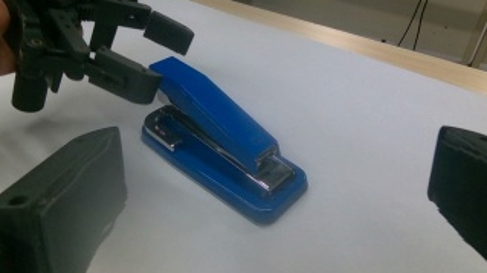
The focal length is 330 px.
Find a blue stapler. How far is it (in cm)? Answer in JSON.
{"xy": [200, 131], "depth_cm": 23.4}
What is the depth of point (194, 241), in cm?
19.2
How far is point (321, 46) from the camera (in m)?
0.40
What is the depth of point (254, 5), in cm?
174.9
